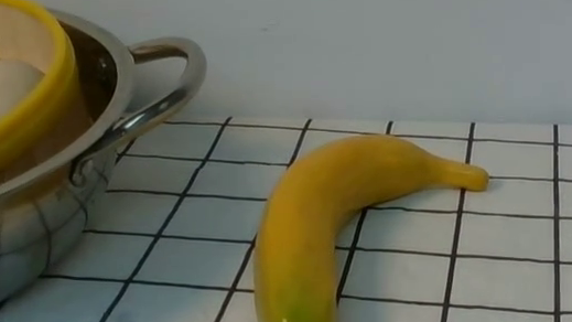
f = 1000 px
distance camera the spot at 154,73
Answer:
61.2 centimetres
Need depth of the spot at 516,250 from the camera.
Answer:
46.6 centimetres
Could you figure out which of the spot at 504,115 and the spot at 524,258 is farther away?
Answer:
the spot at 504,115
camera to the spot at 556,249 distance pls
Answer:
46.3 centimetres
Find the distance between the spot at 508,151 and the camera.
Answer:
55.3 centimetres
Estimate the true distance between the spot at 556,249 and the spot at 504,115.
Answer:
14.4 centimetres
